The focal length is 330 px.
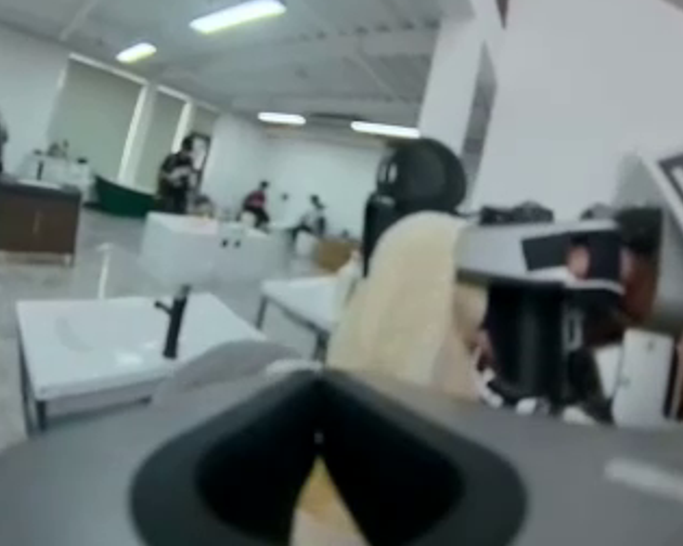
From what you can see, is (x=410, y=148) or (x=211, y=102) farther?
(x=211, y=102)

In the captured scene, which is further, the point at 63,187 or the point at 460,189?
the point at 63,187

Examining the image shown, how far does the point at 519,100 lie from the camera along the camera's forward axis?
2.223 m

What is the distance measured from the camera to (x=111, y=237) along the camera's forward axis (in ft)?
11.977

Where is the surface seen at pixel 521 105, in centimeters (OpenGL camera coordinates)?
(147.0, 127.7, -221.7)

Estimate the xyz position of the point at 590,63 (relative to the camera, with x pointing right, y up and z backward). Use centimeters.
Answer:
(203.8, 154.5, -192.3)

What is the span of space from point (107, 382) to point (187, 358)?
0.734ft

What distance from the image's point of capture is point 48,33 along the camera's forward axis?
8.955 feet

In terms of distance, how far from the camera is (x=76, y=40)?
2973 mm

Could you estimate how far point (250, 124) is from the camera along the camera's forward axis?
197.63 inches

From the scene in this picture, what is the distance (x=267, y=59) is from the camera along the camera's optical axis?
3139 mm

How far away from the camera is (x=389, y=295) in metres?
0.185

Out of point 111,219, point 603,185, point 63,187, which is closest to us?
point 603,185

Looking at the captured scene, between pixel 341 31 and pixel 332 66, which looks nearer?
pixel 341 31

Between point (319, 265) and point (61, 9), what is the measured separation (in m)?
5.307

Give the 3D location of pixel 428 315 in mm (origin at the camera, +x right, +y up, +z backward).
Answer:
(46, -23, -174)

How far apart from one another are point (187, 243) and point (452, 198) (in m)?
2.959

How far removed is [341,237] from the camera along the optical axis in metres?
5.327

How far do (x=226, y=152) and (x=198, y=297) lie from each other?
4497 mm

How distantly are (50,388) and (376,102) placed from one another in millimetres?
4695

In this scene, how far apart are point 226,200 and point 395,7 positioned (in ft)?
13.466

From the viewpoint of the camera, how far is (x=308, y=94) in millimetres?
4431

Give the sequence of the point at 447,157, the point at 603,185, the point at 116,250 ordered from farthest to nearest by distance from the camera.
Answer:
the point at 116,250 → the point at 603,185 → the point at 447,157
